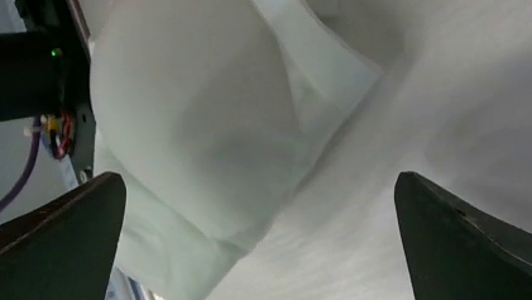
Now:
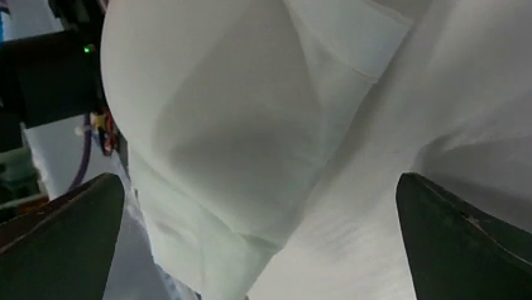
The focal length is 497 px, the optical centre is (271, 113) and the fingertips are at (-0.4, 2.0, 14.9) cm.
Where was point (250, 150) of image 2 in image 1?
[236, 165]
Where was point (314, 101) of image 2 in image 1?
[295, 128]
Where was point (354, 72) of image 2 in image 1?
[331, 107]
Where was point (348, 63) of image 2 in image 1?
[327, 99]
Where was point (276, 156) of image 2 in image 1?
[257, 171]
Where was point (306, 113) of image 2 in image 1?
[288, 137]
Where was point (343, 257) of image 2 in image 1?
[293, 268]
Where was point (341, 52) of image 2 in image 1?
[323, 89]
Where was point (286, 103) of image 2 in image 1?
[272, 127]
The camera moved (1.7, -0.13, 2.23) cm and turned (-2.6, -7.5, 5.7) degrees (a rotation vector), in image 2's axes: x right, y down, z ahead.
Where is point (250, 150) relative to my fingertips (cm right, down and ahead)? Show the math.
In image 1: (236, 165)
Lens distortion: small
With the camera's turn undone = (236, 165) rotated by (2.6, 7.5, -5.7) degrees = (305, 142)
Disparity in x = 305 − 250 = 55 px
Pixels from centre = 305 − 271 = 34 px
Depth = (focal length × move right − pixels from centre × move ahead) / disparity = (497 × 1.7 − 34 × 2.23) / 55 = (844.9 − 75.82) / 55 = 769.08 / 55 = 14.0 cm
Right of the camera = (x − centre x) × depth / focal length = (250 − 271) × 14.0 / 497 = -0.6 cm
Down from the camera = (y − centre y) × depth / focal length = (150 − 113) × 14.0 / 497 = 1.0 cm
From the fingertips = (right, down, depth) − fingertips = (-0.6, 1.0, 14.0) − (-0.4, 2.0, 14.9) = (-0.2, -1.0, -0.9) cm
If I closed now, would that point be between the fingertips? maybe
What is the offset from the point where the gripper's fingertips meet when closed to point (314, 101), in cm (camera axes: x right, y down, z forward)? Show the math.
In image 1: (295, 128)
Lens distortion: small
With the camera's turn undone = (295, 128) rotated by (2.6, 7.5, -5.7) degrees = (361, 100)
Disparity in x = 361 − 314 = 47 px
Pixels from centre = 361 − 271 = 90 px
Depth = (focal length × move right − pixels from centre × move ahead) / disparity = (497 × 1.7 − 90 × 2.23) / 47 = (844.9 − 200.7) / 47 = 644.2 / 47 = 13.7 cm
Right of the camera = (x − centre x) × depth / focal length = (314 − 271) × 13.7 / 497 = 1.2 cm
Down from the camera = (y − centre y) × depth / focal length = (101 − 113) × 13.7 / 497 = -0.3 cm
From the fingertips = (right, down, depth) − fingertips = (1.2, -0.3, 13.7) − (-0.4, 2.0, 14.9) = (1.6, -2.3, -1.2) cm
If I closed now, would that point be between the fingertips? no
